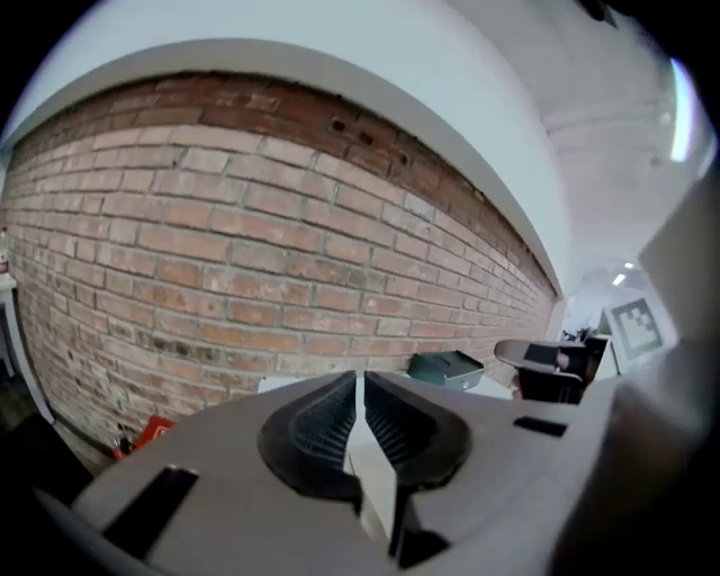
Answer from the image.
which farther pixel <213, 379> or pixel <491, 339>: pixel <491, 339>
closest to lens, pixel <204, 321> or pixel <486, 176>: pixel <204, 321>
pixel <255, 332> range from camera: 340 mm
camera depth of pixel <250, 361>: 343 mm
